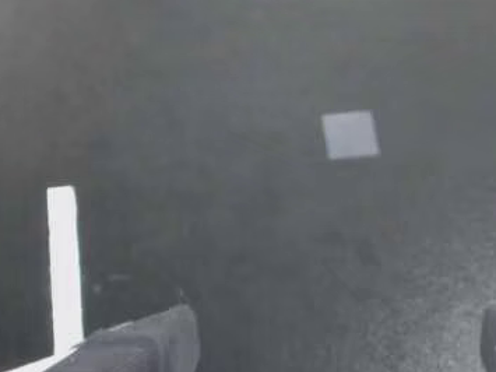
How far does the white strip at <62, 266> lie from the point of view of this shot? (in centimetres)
Measured from the camera, the white strip at <62, 266> is 30.2cm away.

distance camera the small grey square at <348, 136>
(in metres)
Relative to the camera, the small grey square at <348, 136> sits at a depth of 0.326m.

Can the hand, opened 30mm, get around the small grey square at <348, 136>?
Yep.

